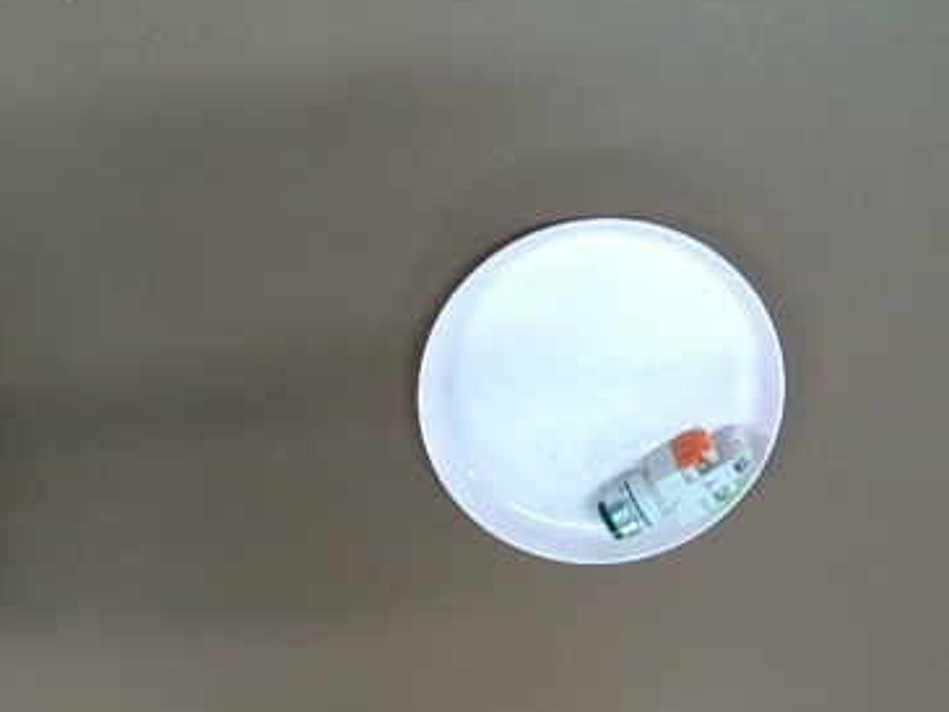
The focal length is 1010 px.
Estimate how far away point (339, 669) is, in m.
0.60
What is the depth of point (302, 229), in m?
0.49
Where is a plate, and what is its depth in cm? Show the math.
Position in the image: (607, 336)
Opposite edges: (419, 391), (783, 391)
Apparent span = 783 - 419 = 364 px
Physical span ≈ 18.6 cm
Depth = focal length · physical span / apparent span = 1010 · 18.6 / 364 = 51.6 cm
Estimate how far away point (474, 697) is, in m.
0.61
